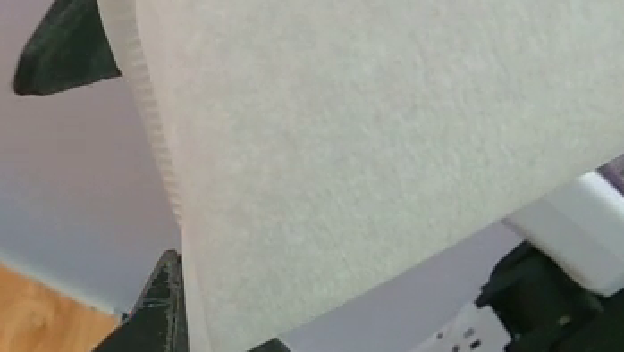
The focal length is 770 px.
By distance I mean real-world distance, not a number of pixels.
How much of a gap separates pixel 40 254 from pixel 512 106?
838 millimetres

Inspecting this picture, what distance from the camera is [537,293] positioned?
1.841 feet

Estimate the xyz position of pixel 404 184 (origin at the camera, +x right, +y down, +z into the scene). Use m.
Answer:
(0.013, 0.001, 0.119)

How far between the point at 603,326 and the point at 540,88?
441 mm

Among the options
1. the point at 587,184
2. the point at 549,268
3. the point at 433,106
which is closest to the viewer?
the point at 433,106

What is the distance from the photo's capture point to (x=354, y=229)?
0.382 ft

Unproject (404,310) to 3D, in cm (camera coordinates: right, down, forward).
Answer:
(10.6, 15.8, 93.8)

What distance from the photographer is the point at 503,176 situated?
4.82 inches

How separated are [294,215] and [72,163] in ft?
2.483

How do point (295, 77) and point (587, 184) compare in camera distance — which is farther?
point (587, 184)

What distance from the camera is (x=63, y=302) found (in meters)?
0.808

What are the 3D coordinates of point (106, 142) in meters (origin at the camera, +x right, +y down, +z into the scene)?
(-0.222, -0.037, 0.815)

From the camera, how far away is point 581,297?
54.0 centimetres

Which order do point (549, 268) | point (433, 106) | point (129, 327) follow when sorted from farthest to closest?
point (549, 268), point (433, 106), point (129, 327)

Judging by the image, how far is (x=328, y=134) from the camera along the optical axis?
4.55 inches

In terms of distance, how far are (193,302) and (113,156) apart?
0.742m

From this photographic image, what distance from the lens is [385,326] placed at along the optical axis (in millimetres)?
950

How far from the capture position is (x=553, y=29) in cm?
12.2

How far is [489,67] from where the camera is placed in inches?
4.78

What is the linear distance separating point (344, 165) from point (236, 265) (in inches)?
0.86

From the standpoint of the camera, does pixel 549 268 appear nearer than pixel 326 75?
No

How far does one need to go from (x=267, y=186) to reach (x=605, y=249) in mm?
422
